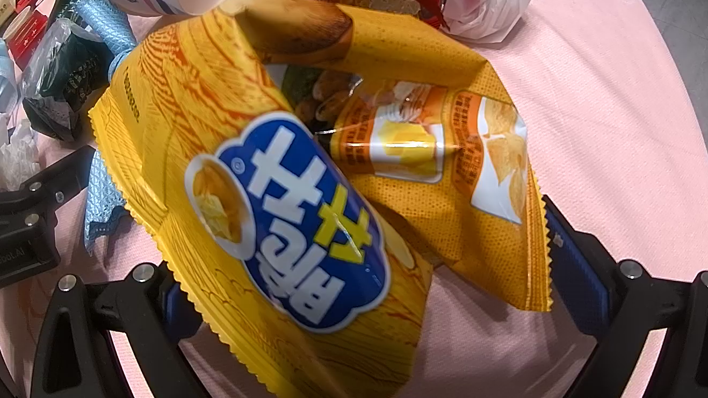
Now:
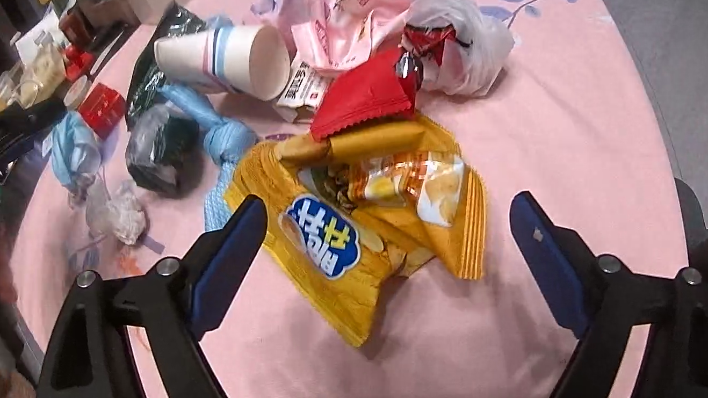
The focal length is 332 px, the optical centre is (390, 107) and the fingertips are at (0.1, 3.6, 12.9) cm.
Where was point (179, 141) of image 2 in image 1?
[78, 69]
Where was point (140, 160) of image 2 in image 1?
[29, 91]
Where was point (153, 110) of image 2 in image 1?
[55, 25]
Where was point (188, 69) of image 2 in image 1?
out of view
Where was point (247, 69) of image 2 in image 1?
out of view
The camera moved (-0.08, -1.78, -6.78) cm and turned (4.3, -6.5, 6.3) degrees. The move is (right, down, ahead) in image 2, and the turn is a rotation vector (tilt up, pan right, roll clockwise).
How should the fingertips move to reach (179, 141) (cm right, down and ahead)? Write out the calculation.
In image 1: (78, 69)
Lens distortion: too large to triangulate
Depth by eye: about 20.1 cm
Right of the camera: about -15.1 cm
Down from the camera: about 2.4 cm
Offset = (right, down, depth) - fingertips = (-15.1, 2.4, 20.1) - (0.1, 3.6, 12.9) = (-15.2, -1.2, 7.2) cm
Between the fingers? no
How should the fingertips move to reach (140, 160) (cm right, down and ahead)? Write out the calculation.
In image 1: (29, 91)
Lens distortion: too large to triangulate
Depth by eye: about 18.4 cm
Right of the camera: about -17.8 cm
Down from the camera: about 3.8 cm
Offset = (right, down, depth) - fingertips = (-17.8, 3.8, 18.4) - (0.1, 3.6, 12.9) = (-17.9, 0.2, 5.5) cm
Between the fingers? no
